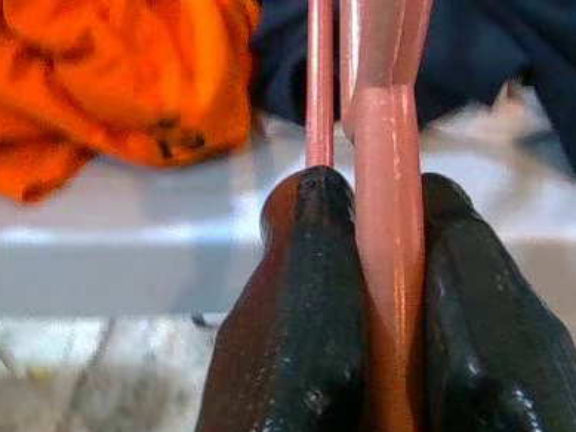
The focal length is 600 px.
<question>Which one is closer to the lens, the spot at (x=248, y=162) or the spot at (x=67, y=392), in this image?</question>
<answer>I'd say the spot at (x=248, y=162).</answer>
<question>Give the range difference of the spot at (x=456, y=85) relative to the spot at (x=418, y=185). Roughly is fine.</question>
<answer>Approximately 19 cm.</answer>
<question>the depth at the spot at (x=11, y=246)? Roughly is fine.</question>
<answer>23 cm or so.</answer>
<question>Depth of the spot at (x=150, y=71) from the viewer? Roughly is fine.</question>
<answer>Somewhere near 25 cm.</answer>
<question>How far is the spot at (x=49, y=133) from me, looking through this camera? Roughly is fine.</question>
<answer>Depth: 25 cm.</answer>
